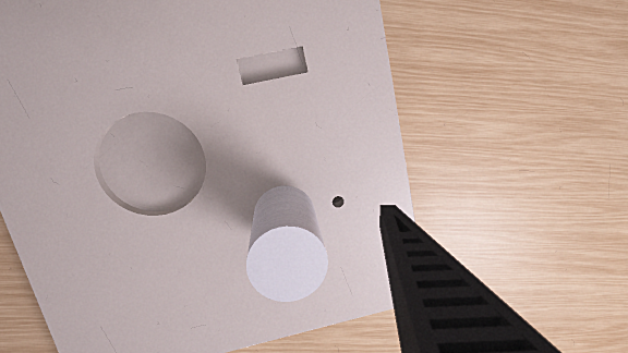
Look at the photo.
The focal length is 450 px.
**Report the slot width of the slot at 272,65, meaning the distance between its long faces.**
13 millimetres.

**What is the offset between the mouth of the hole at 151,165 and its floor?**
7 millimetres.

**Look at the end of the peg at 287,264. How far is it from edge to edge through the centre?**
31 millimetres.

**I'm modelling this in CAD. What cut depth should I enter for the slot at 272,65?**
6 millimetres.

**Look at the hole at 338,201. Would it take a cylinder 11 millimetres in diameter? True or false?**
False.

